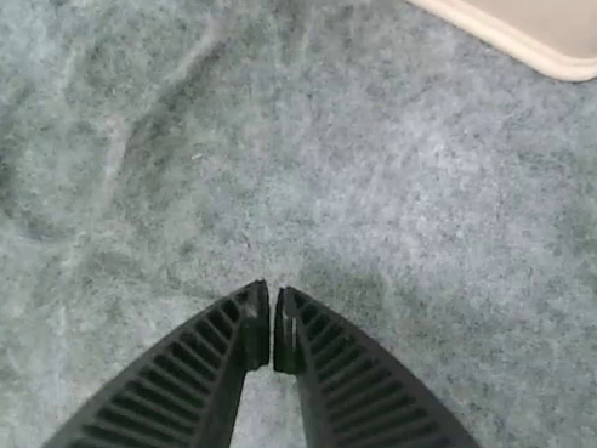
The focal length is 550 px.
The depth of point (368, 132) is 16 cm.
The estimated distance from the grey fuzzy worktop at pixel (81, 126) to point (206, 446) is 11 cm.
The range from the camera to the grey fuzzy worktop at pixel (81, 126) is 16 cm.
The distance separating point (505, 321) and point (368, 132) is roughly 6 cm.
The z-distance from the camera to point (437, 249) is 15 cm.
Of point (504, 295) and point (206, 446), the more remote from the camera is point (504, 295).
